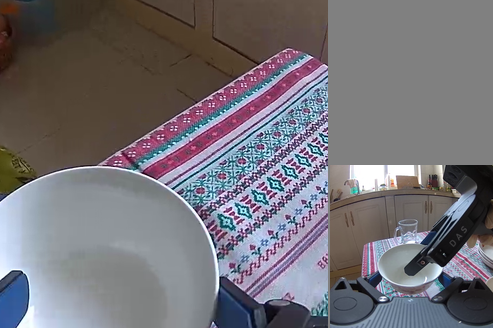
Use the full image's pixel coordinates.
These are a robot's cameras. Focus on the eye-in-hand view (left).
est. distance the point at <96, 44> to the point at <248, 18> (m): 0.6
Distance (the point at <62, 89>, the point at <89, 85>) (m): 0.1
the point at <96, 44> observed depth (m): 1.4
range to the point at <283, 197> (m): 0.3
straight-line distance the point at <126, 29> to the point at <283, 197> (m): 1.3
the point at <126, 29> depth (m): 1.5
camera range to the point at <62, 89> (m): 1.3
